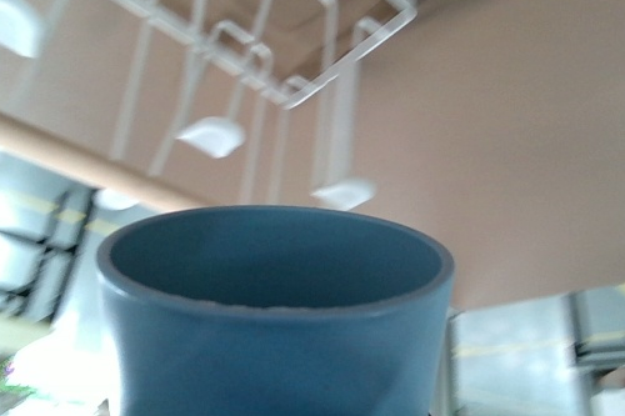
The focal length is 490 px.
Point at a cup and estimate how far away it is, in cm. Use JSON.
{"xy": [275, 356], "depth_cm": 7.4}
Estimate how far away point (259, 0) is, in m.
0.321
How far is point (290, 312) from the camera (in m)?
0.074
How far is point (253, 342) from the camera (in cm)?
7.4
